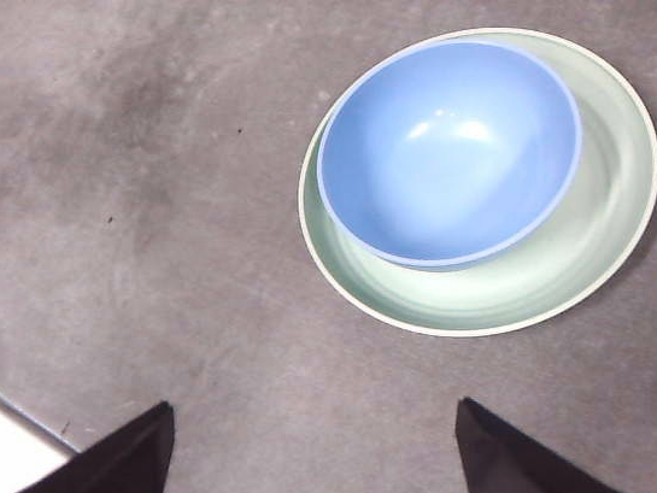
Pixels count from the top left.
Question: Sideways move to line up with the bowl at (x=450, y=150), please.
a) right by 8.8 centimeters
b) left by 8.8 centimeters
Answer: a) right by 8.8 centimeters

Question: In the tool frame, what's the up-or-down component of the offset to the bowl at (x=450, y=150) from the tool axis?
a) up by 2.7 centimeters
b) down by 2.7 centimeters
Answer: a) up by 2.7 centimeters

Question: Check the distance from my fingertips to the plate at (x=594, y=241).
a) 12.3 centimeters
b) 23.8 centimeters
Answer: b) 23.8 centimeters

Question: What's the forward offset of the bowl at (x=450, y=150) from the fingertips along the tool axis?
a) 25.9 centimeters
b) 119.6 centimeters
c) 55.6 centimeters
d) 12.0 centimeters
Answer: a) 25.9 centimeters

